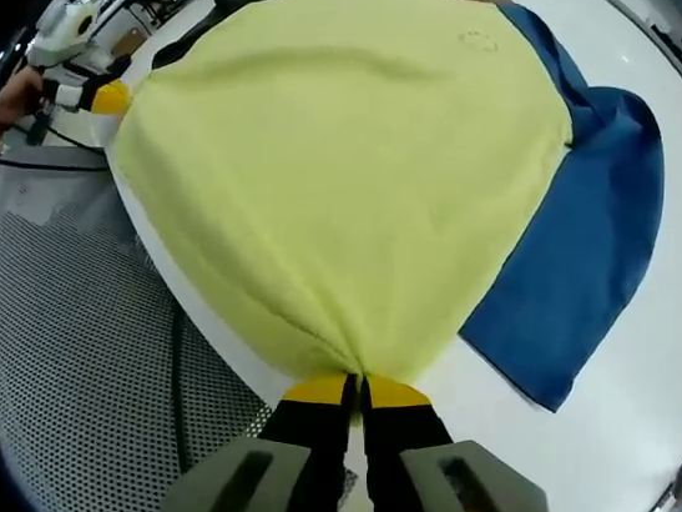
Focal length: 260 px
Along the viewing direction, how far away is the surface at [279, 144]? Answer: Estimated at 0.135 m.
Measure the surface at [463, 296] to the surface at [279, 144], straight line. Answer: I'd say 0.124 m.
What's the length of the vector from the surface at [312, 41] to the surface at [296, 174]? Answer: approx 0.112 m
what is distance of the surface at [430, 124] to the camera Answer: Maybe 0.125 m.
In this picture, how far from the camera is the surface at [326, 34]? Answer: It's about 0.144 m away.
